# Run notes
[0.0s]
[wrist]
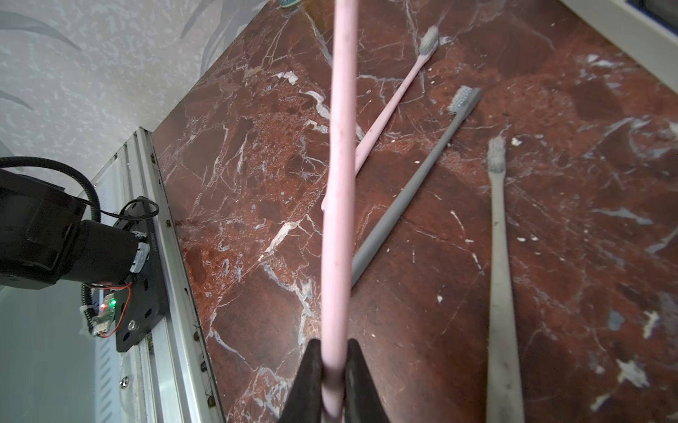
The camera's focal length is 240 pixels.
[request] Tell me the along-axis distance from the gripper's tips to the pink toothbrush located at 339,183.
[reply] 0.6 cm
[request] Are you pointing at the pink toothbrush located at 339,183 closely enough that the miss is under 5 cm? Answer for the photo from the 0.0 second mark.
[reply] Nope
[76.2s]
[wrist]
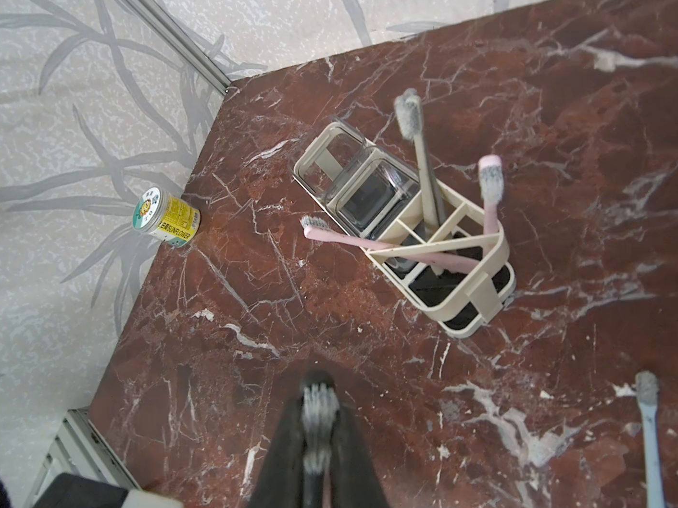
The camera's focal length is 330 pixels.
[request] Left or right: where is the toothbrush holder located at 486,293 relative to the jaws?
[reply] Right
